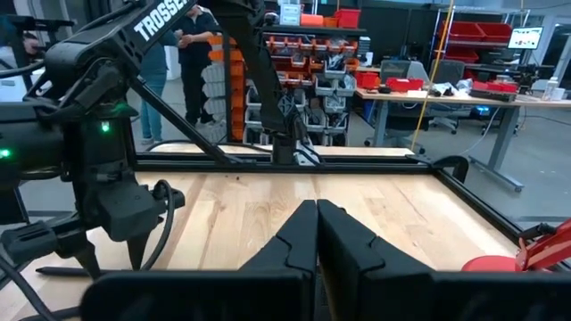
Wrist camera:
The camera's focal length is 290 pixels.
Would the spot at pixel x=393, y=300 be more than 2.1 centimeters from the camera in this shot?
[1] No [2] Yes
2
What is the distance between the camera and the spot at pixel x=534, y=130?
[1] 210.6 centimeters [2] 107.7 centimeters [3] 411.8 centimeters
3
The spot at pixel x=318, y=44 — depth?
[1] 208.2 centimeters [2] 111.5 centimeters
1
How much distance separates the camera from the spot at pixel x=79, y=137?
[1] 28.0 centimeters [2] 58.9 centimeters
1
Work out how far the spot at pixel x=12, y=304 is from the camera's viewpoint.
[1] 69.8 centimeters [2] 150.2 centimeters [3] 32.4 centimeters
3
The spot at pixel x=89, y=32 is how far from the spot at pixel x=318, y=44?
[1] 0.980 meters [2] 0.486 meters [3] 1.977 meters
3
